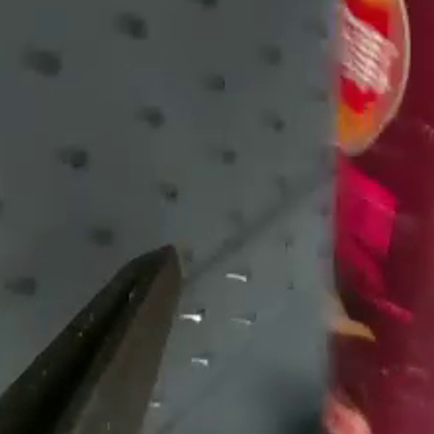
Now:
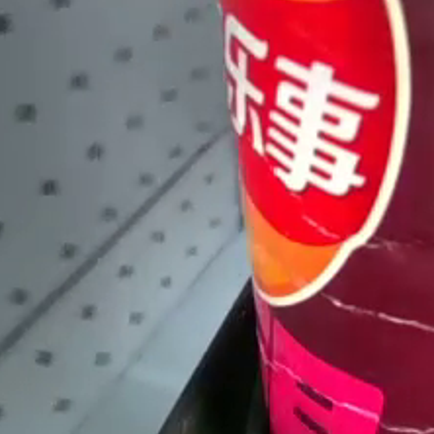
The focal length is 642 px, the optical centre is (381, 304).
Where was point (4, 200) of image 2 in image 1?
[292, 102]
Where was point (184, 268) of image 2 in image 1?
hidden
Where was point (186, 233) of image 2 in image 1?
hidden
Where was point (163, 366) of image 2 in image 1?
hidden
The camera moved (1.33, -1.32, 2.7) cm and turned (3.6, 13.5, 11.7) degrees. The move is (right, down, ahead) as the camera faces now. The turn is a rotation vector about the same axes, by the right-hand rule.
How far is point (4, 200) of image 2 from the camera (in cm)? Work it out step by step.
Same point in image 1: (292, 102)
Lens distortion: too large to triangulate
Depth ≈ 17.3 cm
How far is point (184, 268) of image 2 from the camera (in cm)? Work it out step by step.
Same point in image 1: hidden, so can't triangulate
Depth ≈ 28.5 cm
